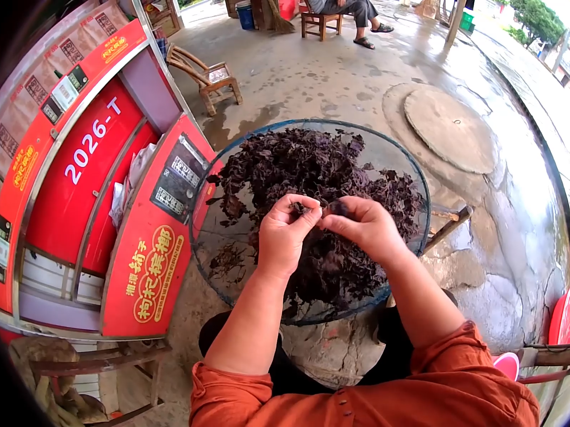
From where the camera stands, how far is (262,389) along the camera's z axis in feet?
0.894

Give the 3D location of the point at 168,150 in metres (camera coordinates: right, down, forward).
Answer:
(-0.455, -0.234, 0.735)

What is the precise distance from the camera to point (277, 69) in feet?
4.998

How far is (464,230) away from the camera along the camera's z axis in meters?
0.891

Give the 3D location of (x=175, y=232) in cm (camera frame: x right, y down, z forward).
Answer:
(-45.9, 7.9, 83.4)

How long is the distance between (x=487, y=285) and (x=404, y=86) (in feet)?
5.206

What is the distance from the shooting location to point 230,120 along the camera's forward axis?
128.1 cm

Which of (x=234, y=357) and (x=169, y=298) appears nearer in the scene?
(x=234, y=357)

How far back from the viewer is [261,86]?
142.1 cm

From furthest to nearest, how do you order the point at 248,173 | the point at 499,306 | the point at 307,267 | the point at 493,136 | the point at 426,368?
the point at 493,136 → the point at 499,306 → the point at 248,173 → the point at 307,267 → the point at 426,368

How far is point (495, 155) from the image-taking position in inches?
40.54

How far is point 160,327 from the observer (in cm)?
75.6

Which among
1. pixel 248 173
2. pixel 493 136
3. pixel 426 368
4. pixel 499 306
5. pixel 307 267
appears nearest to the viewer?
pixel 426 368

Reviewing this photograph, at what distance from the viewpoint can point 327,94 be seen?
1.330 metres

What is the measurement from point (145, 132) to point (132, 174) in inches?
10.39

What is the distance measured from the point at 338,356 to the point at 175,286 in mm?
749

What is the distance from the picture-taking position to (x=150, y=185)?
67.2cm

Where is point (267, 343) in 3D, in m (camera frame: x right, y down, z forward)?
(-0.033, 0.204, 0.301)

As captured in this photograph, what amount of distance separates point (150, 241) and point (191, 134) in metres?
0.479

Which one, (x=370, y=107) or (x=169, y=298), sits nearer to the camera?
(x=169, y=298)

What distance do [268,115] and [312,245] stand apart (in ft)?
3.503

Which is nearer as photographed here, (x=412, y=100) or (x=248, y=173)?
(x=248, y=173)

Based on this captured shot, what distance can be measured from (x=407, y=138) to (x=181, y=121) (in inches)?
48.44
